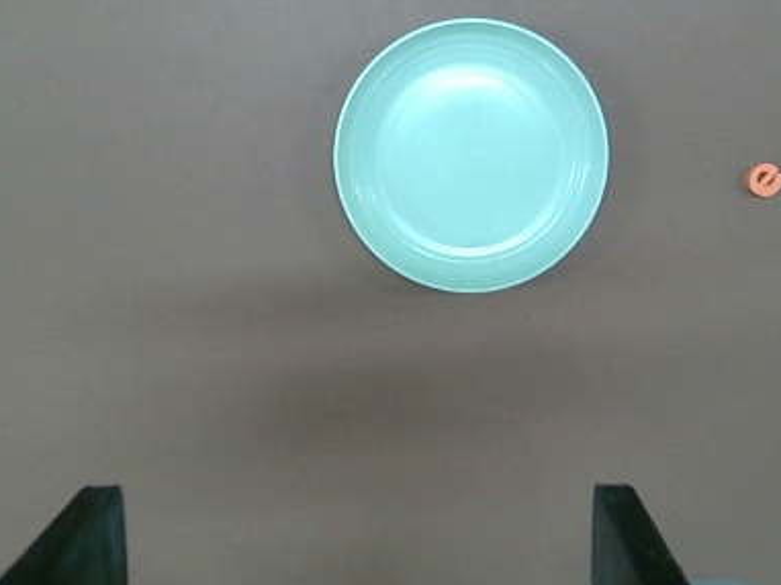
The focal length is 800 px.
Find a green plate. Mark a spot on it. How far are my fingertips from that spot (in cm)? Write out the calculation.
Where the fingertips would meet: at (361, 503), depth ≈ 16.4 cm
Green plate: at (471, 152), depth ≈ 59.0 cm
Forward = object depth - fingertip depth = 59.0 - 16.4 = 42.6 cm
Right of the fingertips ≈ 5.5 cm
Down from the fingertips ≈ -10.0 cm
Distance = √(forward² + right² + down²) = √(42.6² + 5.5² + (-10.0)²) = 44.1 cm
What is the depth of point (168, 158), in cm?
59.0
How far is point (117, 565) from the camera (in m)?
0.148
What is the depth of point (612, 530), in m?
0.133
